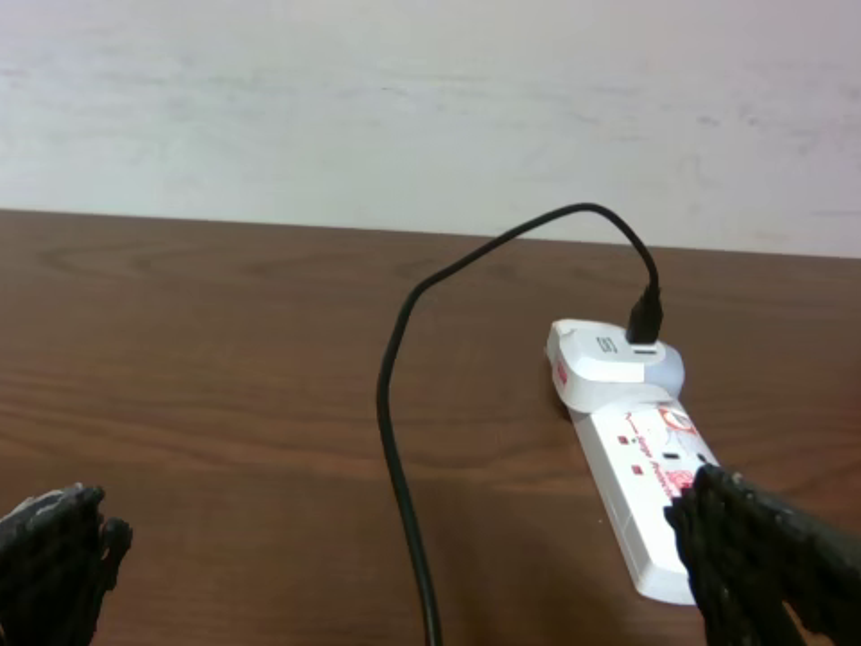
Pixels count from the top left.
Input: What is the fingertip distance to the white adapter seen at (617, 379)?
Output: 294 mm
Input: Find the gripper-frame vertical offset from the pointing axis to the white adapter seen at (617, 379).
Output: down by 106 mm
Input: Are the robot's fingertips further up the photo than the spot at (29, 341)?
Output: no
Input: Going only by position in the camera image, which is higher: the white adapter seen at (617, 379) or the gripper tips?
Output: the white adapter seen at (617, 379)
